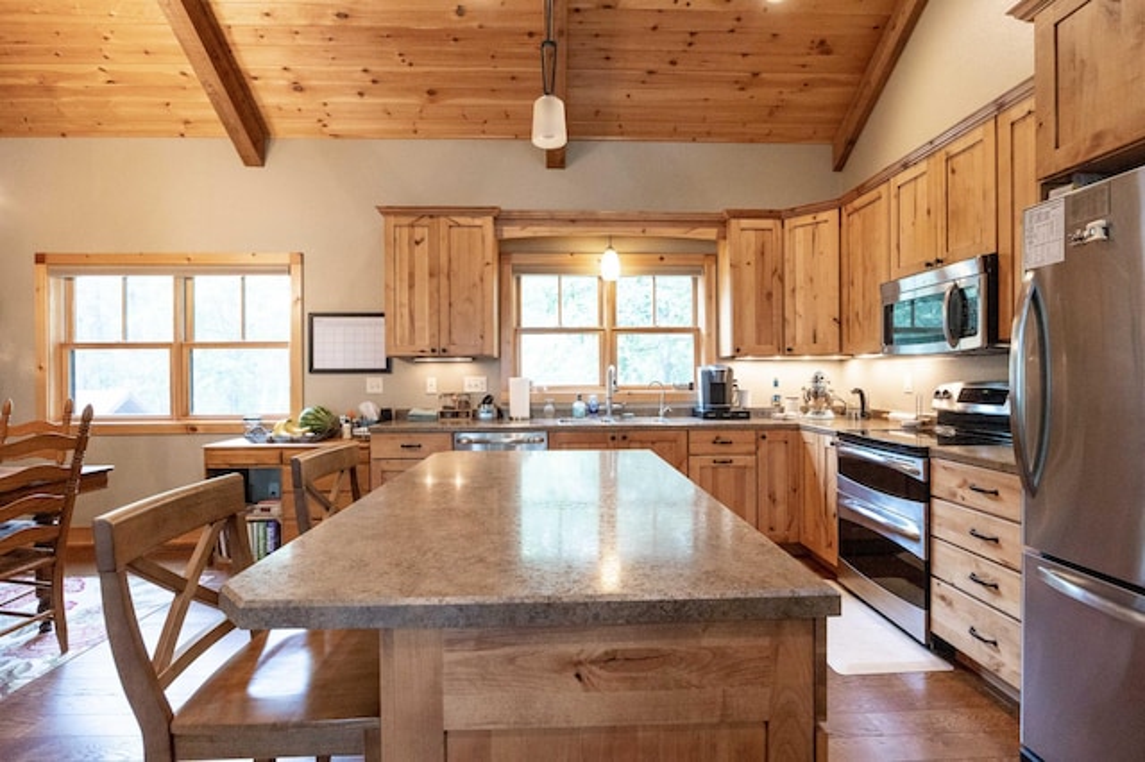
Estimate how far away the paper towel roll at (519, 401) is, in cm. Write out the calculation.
Edges: (519, 376), (519, 420)
Actual size ~ 30.5 cm
Apparent size = 420 - 376 = 44 px
Focal length ~ 570 px
Depth = focal length * actual size / apparent size = 570 * 30.5 / 44 = 395.1 cm
